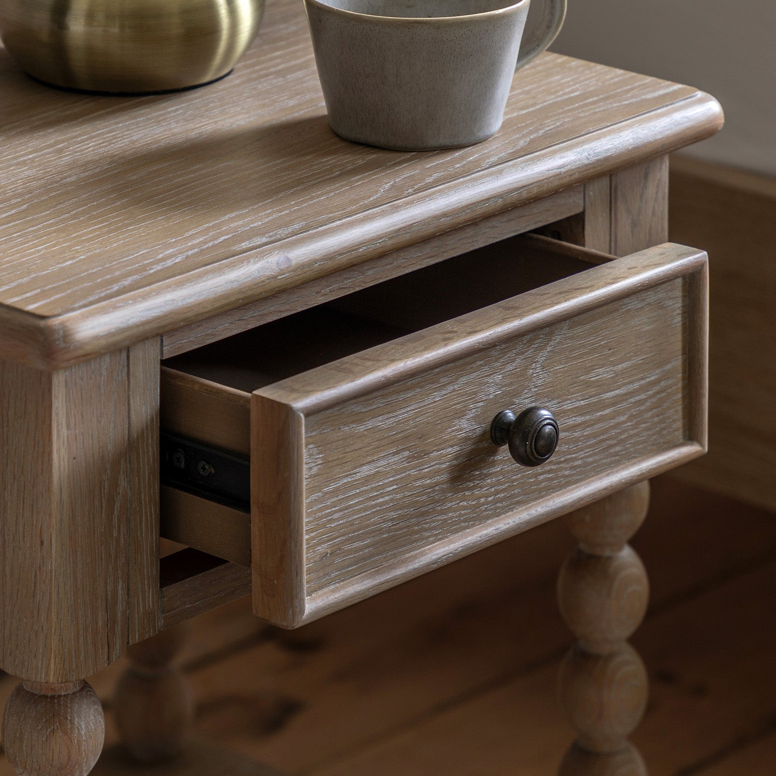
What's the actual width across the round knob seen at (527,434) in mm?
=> 30mm.
